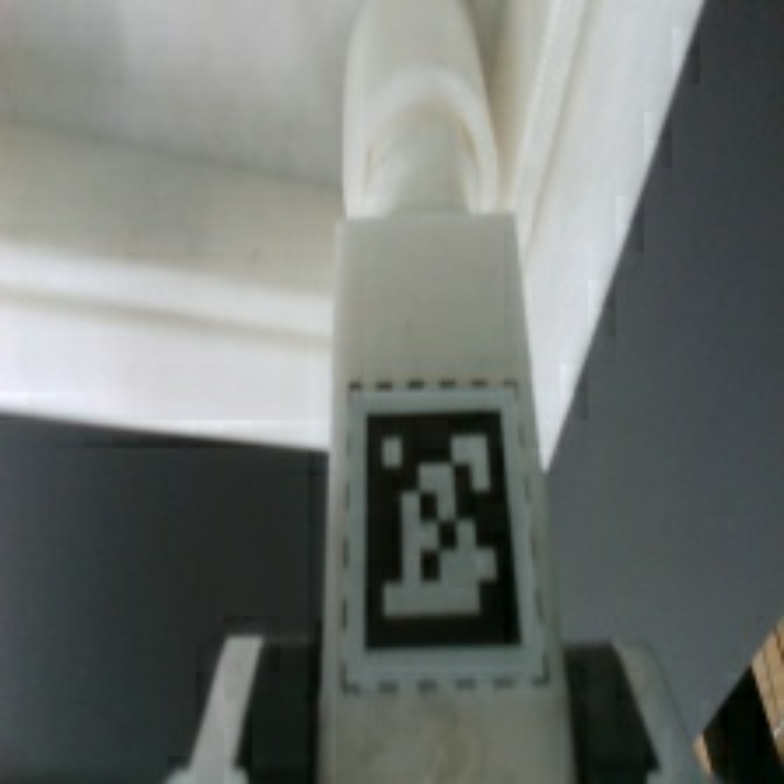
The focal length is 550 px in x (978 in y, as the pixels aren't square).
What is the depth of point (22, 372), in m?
0.133
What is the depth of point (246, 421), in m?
0.145
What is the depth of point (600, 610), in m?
0.254
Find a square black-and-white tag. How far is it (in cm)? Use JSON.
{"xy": [442, 582], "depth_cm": 6.6}
